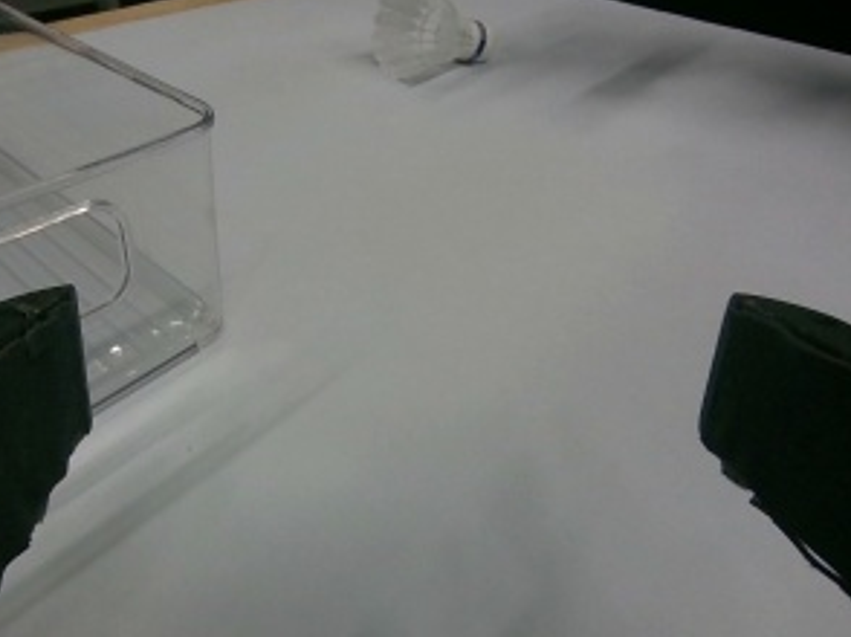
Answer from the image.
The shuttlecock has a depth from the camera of 15.6 inches.
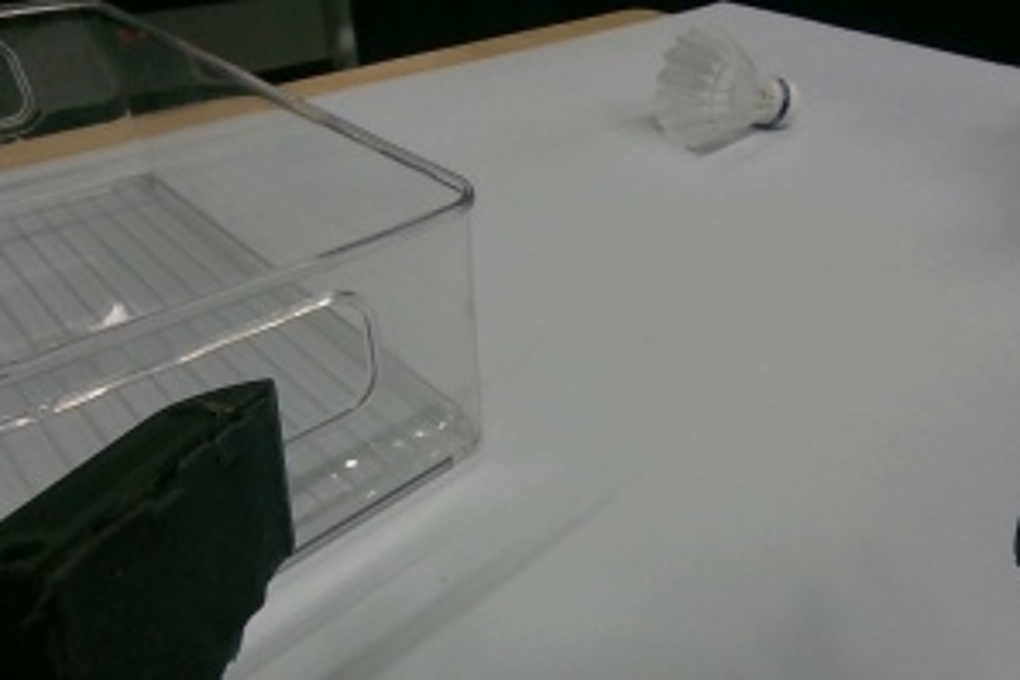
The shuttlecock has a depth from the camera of 15.6 inches.
